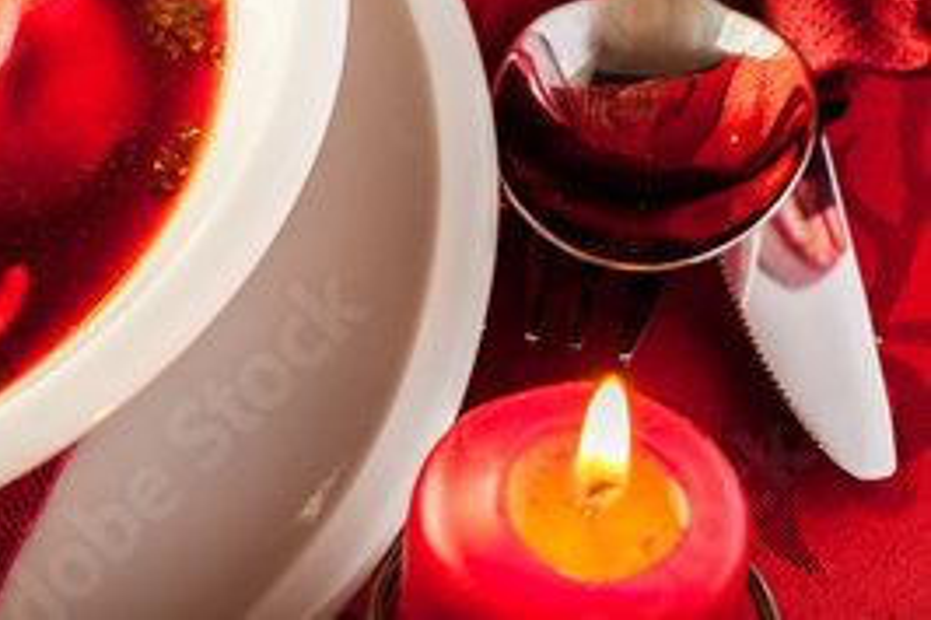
Q: How big is the lit candle at column 575, row 516 along its longest side? A rough figure will do.
A: Around 4 cm
Q: Which is the closer of the two, the candle flame at column 603, row 446 or the metal spoon at column 652, row 110?
A: The candle flame
